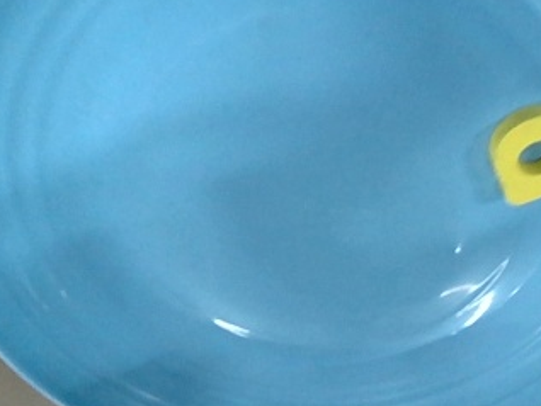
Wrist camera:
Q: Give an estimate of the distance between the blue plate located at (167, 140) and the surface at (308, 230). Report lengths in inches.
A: 1.8 inches
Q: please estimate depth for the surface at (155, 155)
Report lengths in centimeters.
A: 17.7 centimeters
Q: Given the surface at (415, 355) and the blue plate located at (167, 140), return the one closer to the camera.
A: the blue plate located at (167, 140)
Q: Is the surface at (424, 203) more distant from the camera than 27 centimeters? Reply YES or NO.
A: NO
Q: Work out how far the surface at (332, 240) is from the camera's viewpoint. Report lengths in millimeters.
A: 187 millimeters
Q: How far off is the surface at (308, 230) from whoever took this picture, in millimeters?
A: 185 millimeters
